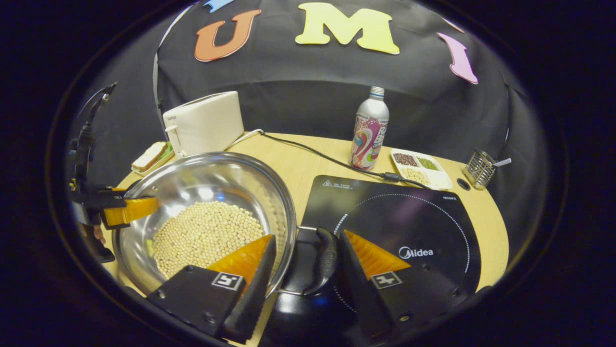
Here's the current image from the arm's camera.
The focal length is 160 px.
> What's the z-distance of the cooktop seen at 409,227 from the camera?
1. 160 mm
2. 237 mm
1.
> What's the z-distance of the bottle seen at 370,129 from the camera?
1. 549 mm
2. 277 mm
2.
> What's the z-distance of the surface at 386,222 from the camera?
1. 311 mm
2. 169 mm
2.
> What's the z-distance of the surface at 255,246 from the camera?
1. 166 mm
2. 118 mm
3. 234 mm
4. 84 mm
2.
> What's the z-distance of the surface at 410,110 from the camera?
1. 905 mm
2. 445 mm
2.
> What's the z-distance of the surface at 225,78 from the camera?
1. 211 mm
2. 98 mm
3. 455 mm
3.
